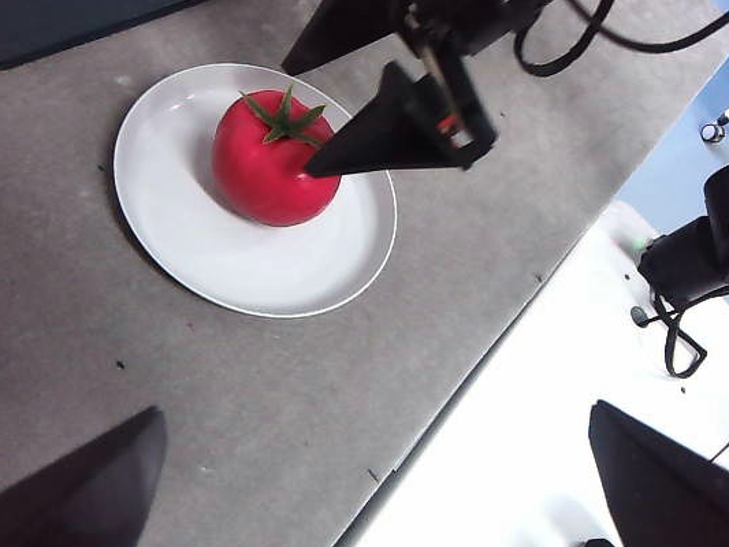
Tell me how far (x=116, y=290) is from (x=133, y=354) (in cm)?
3.9

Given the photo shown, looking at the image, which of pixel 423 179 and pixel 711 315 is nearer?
pixel 423 179

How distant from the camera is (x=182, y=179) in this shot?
39.9 cm

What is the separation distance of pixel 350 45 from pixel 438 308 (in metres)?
0.19

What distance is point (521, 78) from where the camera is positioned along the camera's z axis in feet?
1.97

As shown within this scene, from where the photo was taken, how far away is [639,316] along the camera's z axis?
538 millimetres

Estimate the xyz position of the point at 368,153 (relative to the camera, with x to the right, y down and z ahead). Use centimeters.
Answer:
(0.2, -6.2, 32.1)

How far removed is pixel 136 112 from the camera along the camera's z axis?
1.283ft

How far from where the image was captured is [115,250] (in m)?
0.37

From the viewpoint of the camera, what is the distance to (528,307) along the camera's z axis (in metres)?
0.49

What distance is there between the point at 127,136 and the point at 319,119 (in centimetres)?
11.7

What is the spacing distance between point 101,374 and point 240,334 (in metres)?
0.08

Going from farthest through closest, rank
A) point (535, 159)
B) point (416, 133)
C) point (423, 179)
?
point (535, 159) > point (423, 179) > point (416, 133)

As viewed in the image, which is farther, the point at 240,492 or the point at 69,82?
the point at 69,82

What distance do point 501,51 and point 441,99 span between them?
0.35 meters

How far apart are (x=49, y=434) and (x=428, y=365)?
23.0cm

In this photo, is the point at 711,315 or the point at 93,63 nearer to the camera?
the point at 93,63

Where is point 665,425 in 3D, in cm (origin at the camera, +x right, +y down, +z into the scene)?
(24.4, 12.4, 50.1)

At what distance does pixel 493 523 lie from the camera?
401mm

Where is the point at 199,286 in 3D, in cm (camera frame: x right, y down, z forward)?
(-9.9, 0.8, 37.4)

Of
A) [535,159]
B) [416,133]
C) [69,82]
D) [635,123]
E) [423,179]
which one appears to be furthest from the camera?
[635,123]

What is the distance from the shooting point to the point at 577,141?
0.60m

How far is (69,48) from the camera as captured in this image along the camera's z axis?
0.40 metres
